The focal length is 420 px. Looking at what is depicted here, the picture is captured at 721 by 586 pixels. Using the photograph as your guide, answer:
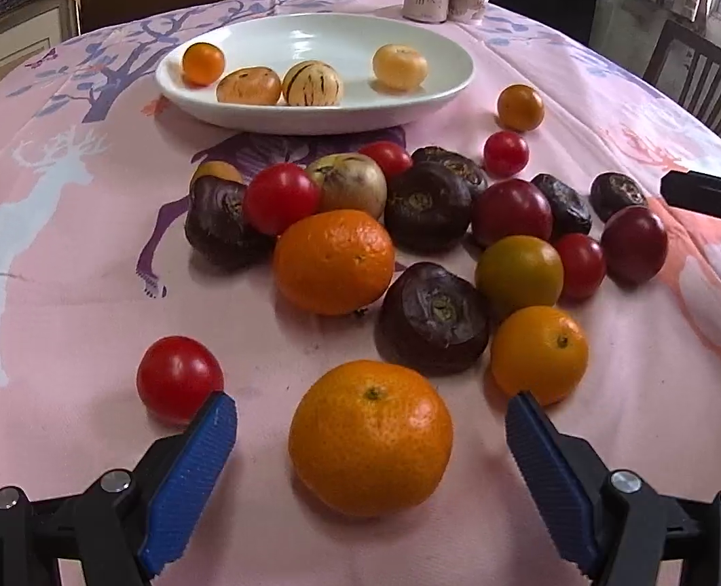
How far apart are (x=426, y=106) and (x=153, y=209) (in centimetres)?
17.3

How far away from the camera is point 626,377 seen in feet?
0.484

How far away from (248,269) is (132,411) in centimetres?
8.1

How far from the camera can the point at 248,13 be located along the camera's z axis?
48.7 centimetres

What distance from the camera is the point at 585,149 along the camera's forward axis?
0.914 ft

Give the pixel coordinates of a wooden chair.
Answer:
[716,81]

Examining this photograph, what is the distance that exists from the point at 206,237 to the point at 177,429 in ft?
0.257

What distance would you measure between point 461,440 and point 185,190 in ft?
0.635

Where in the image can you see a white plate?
(445, 87)

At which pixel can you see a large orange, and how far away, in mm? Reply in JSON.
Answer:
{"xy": [371, 437], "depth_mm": 97}

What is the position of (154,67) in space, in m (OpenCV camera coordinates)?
(-0.218, -0.235, 0.354)

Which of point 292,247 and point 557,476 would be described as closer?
point 557,476

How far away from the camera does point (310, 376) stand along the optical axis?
15.1 cm

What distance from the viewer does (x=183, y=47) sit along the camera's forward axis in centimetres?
30.1

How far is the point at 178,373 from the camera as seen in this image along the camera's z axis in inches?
4.76

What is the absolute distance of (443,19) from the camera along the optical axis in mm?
502

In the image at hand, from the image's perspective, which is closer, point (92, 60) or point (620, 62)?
point (92, 60)

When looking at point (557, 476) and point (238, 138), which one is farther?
point (238, 138)

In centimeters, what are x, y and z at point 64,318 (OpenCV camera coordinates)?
(-13.4, 1.2, 15.5)

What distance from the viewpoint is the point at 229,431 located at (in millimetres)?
113
